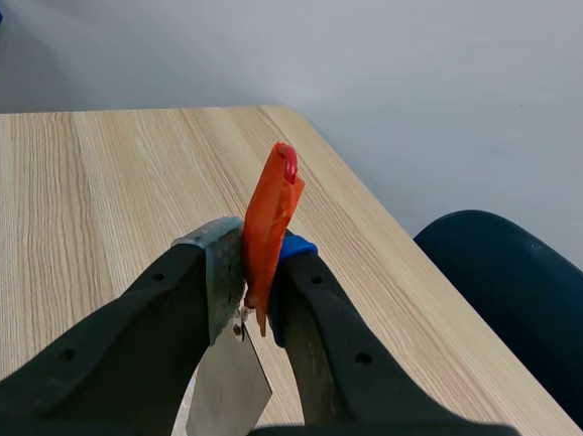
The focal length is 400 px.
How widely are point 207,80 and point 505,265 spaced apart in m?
0.585

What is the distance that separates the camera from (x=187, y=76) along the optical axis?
734mm

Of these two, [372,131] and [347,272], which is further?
[372,131]

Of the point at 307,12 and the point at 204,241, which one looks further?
the point at 307,12

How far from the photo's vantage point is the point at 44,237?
421 millimetres

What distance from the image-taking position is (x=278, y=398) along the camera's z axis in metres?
0.356

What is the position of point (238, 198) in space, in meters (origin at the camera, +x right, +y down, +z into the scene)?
(-0.072, -0.026, 0.541)

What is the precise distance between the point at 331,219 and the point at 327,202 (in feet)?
0.109

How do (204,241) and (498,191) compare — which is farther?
(498,191)

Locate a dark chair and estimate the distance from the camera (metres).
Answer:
(522,295), 0.492 metres

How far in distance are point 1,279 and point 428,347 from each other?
1.461 ft

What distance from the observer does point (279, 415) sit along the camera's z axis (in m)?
0.344

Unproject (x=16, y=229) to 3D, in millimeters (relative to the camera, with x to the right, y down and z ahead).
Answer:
(-298, 12, 420)

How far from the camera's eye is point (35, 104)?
0.809 meters

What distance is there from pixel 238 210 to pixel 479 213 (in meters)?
0.325

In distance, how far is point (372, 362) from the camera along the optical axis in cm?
6.4

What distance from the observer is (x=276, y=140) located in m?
0.670

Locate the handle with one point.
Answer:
[269, 214]

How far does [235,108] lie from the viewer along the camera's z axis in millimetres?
717
